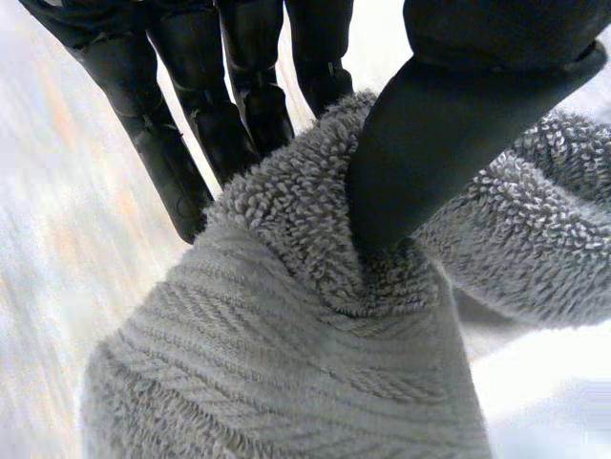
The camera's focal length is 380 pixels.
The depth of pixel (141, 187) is 542 millimetres.
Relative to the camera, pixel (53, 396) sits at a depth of 489 millimetres.
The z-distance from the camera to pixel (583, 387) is 481 millimetres.
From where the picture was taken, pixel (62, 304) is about 504 millimetres away.
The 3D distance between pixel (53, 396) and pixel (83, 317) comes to 105 millimetres.
